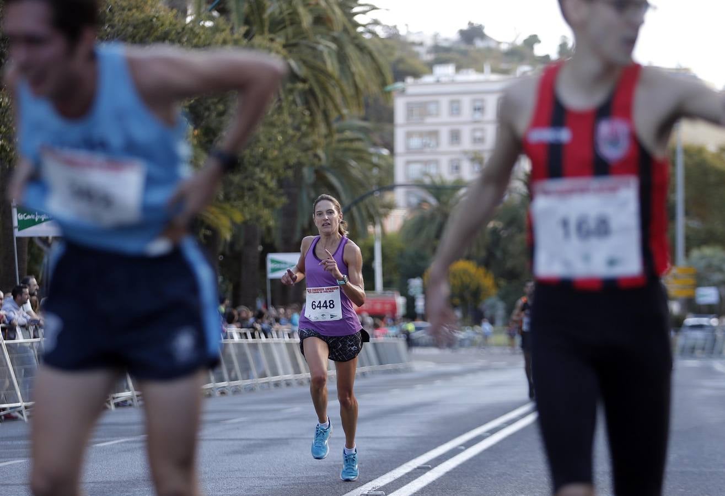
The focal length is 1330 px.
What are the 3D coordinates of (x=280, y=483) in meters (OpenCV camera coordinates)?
(-0.57, 1.63, 9.23)

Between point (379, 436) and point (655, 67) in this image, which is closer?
point (655, 67)

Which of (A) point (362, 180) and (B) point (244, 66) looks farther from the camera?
(A) point (362, 180)

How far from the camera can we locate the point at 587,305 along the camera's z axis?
391 centimetres

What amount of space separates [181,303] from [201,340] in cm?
12

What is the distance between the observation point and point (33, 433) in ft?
12.1

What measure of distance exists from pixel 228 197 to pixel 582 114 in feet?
86.2

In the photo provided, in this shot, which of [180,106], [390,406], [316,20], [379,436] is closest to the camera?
[379,436]

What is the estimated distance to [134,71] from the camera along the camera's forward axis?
3729 mm

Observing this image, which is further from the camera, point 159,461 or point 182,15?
point 182,15

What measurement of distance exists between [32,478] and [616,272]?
5.79 ft

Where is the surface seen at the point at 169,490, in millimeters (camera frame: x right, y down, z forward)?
(-529, 665, 3656)

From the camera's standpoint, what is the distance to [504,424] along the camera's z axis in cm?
1505

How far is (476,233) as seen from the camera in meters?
4.35

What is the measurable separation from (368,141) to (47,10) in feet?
134

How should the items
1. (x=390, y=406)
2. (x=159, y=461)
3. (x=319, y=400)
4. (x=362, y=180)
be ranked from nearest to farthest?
1. (x=159, y=461)
2. (x=319, y=400)
3. (x=390, y=406)
4. (x=362, y=180)

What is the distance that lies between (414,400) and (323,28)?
13.6 m

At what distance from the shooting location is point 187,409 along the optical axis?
3.63 m

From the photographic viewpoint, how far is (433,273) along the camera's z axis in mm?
4305

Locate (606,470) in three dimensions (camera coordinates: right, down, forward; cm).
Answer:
(184, 168, 1006)

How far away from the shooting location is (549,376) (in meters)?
3.91

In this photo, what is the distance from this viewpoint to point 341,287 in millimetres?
9367

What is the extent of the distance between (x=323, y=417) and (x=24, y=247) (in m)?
14.8
